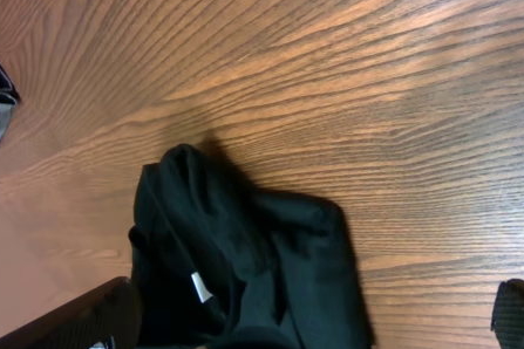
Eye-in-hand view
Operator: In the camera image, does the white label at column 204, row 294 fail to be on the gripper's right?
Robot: yes
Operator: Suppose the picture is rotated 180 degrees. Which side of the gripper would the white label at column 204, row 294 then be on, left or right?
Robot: right
